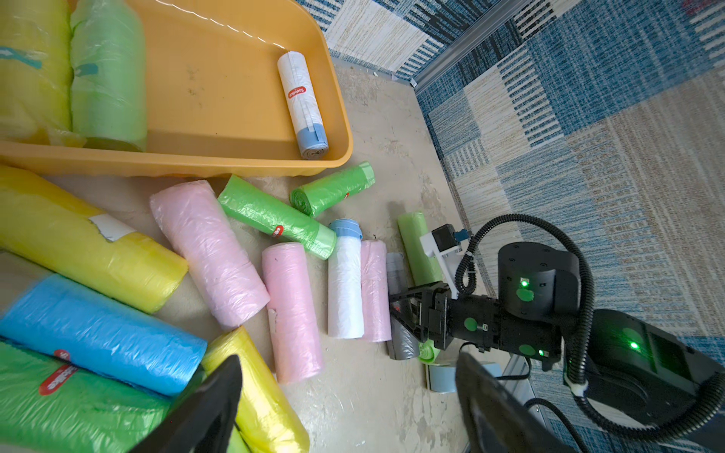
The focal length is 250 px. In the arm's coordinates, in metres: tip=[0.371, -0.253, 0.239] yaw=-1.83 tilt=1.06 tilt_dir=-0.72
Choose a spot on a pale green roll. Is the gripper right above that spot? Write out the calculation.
Pale green roll: at (107, 43)
Going straight down, the gripper lands at: (217, 351)
Gap right in the picture: about -0.146 m
Gap up in the picture: about 0.227 m
Picture right, in the arm's axes = (cos(yaw), sin(yaw)) = (cos(-1.83), sin(-1.83)) = (-0.256, -0.967)
Picture up, in the arm's axes = (-sin(yaw), cos(yaw)) = (0.967, -0.256)
Move = gap right * picture right + gap up * picture up = -0.146 * (-0.256, -0.967) + 0.227 * (0.967, -0.256) = (0.257, 0.083) m
New position = tip + move = (0.371, -0.253) + (0.257, 0.083) = (0.628, -0.170) m
Length of the move = sqrt(0.257^2 + 0.083^2) = 0.270 m
Lined up (within 0.02 m)? 0.270 >= 0.02, so no
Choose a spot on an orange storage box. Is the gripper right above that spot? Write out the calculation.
Orange storage box: at (220, 123)
Going straight down, the gripper lands at: (217, 351)
Gap right in the picture: about -0.046 m
Gap up in the picture: about 0.237 m
Picture right, in the arm's axes = (cos(yaw), sin(yaw)) = (cos(-1.83), sin(-1.83)) = (-0.256, -0.967)
Picture up, in the arm's axes = (-sin(yaw), cos(yaw)) = (0.967, -0.256)
Move = gap right * picture right + gap up * picture up = -0.046 * (-0.256, -0.967) + 0.237 * (0.967, -0.256) = (0.241, -0.016) m
New position = tip + move = (0.371, -0.253) + (0.241, -0.016) = (0.612, -0.269) m
Length of the move = sqrt(0.241^2 + (-0.016)^2) = 0.242 m
Lined up (within 0.02 m)? 0.242 >= 0.02, so no
